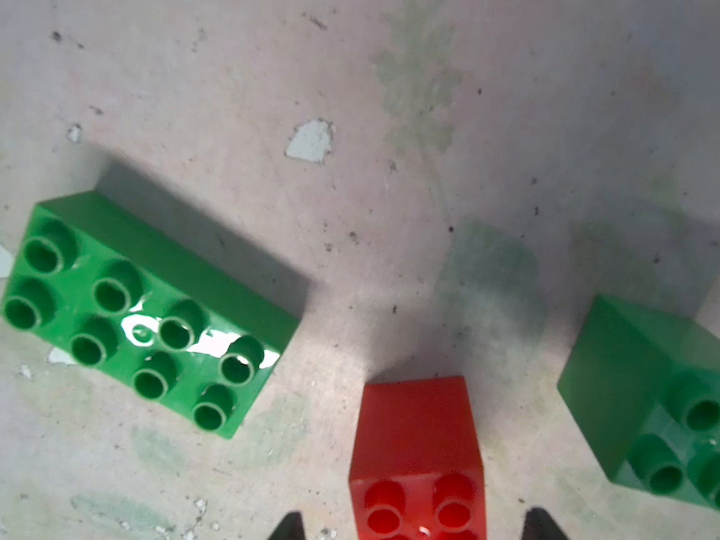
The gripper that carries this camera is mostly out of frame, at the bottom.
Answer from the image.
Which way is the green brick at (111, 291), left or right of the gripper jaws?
Left.

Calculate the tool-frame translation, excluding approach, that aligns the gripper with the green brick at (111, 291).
Left: 2.9 inches, up: 1.6 inches.

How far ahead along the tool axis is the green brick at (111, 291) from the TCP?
~1.1 inches.

